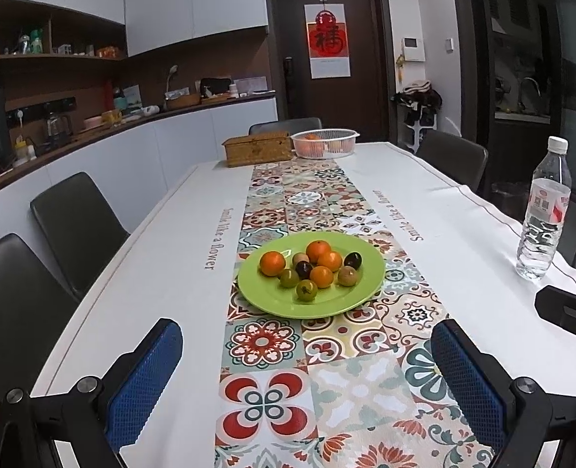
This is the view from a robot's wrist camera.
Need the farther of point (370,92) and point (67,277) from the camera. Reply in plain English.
Point (370,92) is the farther one.
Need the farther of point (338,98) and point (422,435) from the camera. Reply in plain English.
Point (338,98) is the farther one.
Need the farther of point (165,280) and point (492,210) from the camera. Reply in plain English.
Point (492,210) is the farther one.
